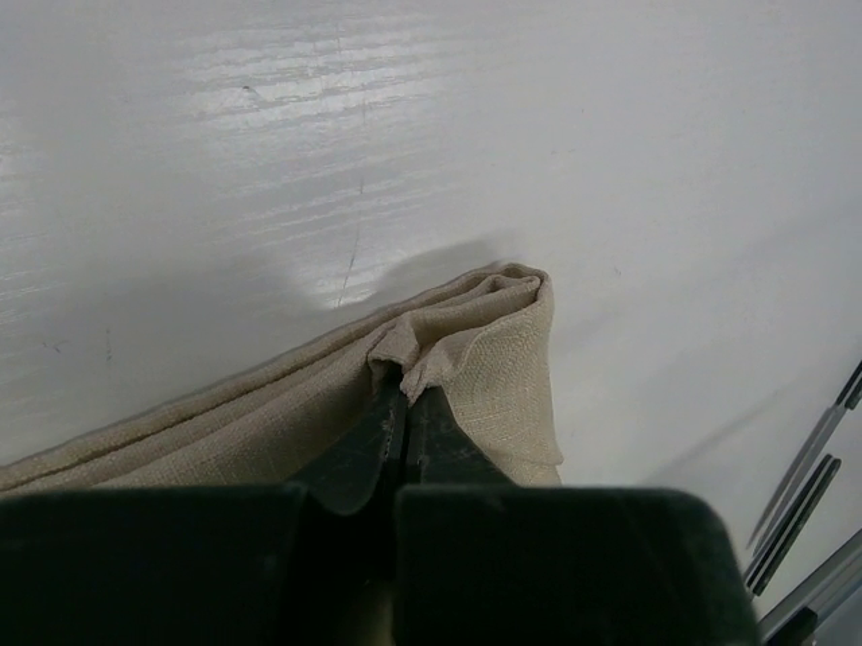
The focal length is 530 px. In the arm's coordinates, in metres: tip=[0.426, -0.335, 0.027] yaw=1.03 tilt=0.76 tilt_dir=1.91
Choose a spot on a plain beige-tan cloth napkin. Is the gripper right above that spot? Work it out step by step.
Plain beige-tan cloth napkin: at (472, 337)
Going straight down, the gripper lands at: (396, 375)
Offset right in the picture ≈ 0.013 m
Offset up in the picture ≈ 0.016 m
Picture right, in the arm's axes = (cos(yaw), sin(yaw)) = (cos(1.03), sin(1.03)) = (0.515, 0.857)
Picture up, in the arm's axes = (-sin(yaw), cos(yaw)) = (-0.857, 0.515)
Move = offset right * picture right + offset up * picture up = 0.013 * (0.515, 0.857) + 0.016 * (-0.857, 0.515) = (-0.007, 0.019) m
New position = tip + move = (0.426, -0.335) + (-0.007, 0.019) = (0.419, -0.316) m
Length of the move = sqrt((-0.007)^2 + 0.019^2) = 0.02025 m
Lined up (within 0.02 m)? 0.02025 >= 0.02, so no
